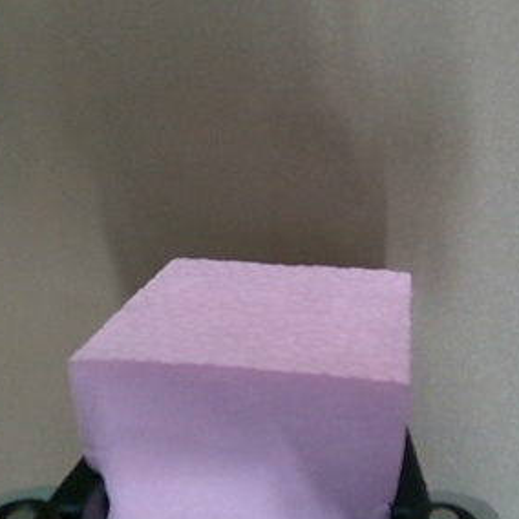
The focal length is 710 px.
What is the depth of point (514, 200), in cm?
18.1
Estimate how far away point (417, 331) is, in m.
0.193
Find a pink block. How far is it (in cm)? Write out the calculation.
Location: (242, 393)
Endpoints: (84, 450), (401, 450)
Span in the image = 401 - 84 = 317 px
Actual span ≈ 5.5 cm
Distance = focal length · actual span / span in the image = 710 · 5.5 / 317 = 12.3 cm
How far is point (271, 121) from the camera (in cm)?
18.7
